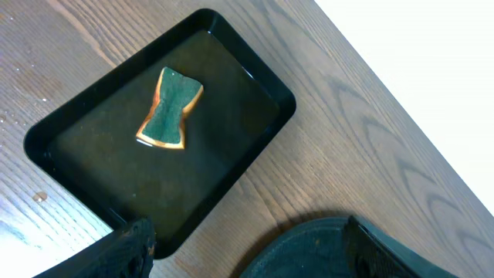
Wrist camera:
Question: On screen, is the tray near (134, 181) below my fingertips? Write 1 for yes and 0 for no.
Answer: 0.

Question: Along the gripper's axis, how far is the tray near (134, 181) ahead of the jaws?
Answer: 17.2 centimeters.

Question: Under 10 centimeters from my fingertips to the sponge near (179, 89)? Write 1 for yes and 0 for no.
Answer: 0

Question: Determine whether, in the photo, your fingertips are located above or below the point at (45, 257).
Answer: The fingertips appear above the point at (45, 257) in the photo.

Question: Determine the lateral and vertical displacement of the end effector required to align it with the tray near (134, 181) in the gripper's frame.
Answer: It's 13.5 centimeters to the left and 10.1 centimeters down.

